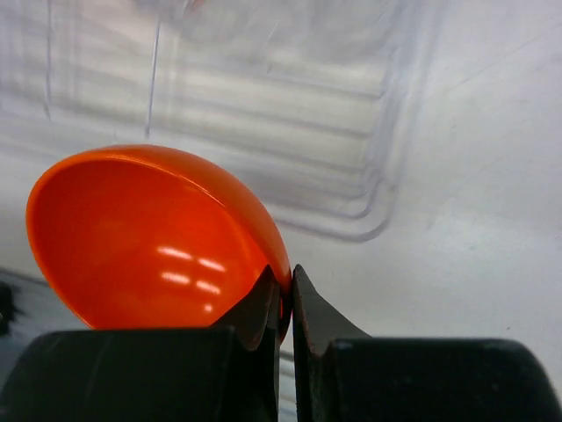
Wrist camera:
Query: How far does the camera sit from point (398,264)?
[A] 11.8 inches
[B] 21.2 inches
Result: A
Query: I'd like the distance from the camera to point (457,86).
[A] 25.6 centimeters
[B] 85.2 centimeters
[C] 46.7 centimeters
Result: A
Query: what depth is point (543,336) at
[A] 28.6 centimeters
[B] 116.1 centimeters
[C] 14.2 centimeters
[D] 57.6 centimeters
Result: A
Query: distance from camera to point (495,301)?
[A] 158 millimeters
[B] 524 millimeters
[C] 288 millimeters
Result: C
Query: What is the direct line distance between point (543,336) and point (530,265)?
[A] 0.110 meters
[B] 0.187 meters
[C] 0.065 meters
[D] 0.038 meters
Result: C
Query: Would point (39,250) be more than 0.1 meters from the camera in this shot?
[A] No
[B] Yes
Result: B
